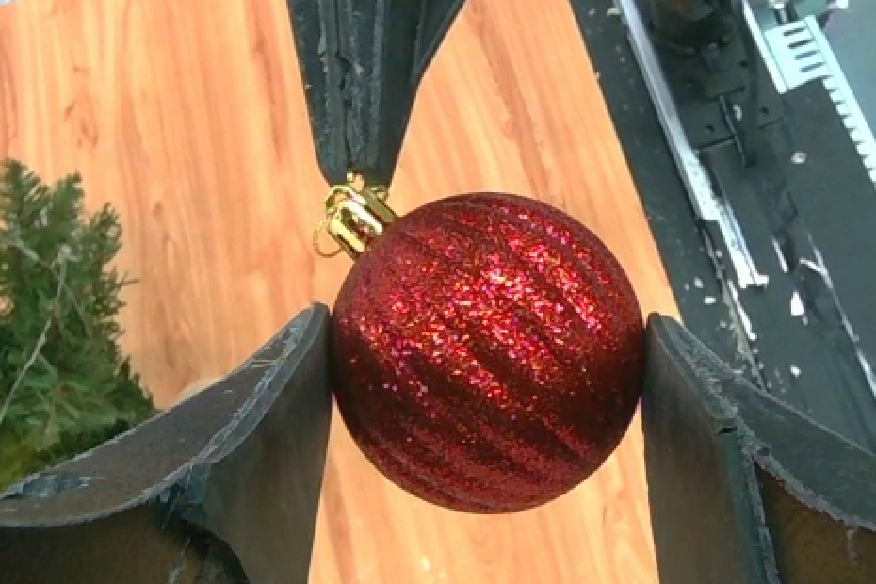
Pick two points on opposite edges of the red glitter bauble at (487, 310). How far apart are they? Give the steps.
True span ≈ 5.4 cm
Opposite edges: (487, 194), (487, 511)
Apparent span = 511 − 194 = 317 px
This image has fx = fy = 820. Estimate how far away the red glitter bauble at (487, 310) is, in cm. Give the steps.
Depth = focal length × true span ÷ apparent span = 820 × 5.4 ÷ 317 = 14.0 cm
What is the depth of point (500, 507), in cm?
13.3
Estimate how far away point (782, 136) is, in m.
0.576
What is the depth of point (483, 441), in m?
0.125
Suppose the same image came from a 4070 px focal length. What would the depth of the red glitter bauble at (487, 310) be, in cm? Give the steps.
Depth = focal length × true span ÷ apparent span = 4070 × 5.4 ÷ 317 = 69.3 cm
